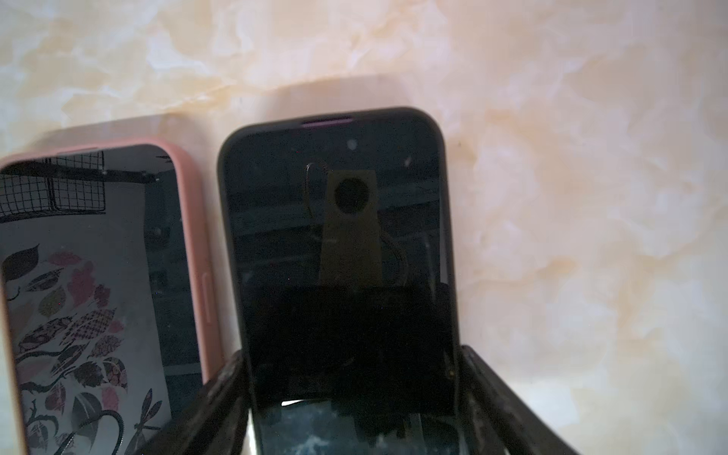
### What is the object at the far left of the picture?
A phone in a pink case

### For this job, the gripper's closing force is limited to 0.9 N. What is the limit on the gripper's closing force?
0.9 N

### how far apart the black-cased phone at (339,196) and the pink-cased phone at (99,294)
9.3 centimetres.

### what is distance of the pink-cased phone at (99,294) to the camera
9.2 centimetres.

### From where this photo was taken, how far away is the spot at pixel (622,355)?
10.1 centimetres.

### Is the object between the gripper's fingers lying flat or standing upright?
Lying flat

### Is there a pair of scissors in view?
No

